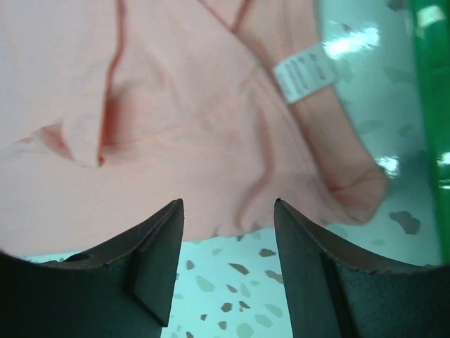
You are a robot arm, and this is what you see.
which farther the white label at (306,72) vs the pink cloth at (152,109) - the pink cloth
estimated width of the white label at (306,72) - 3.3cm
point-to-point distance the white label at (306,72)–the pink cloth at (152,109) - 12.5cm
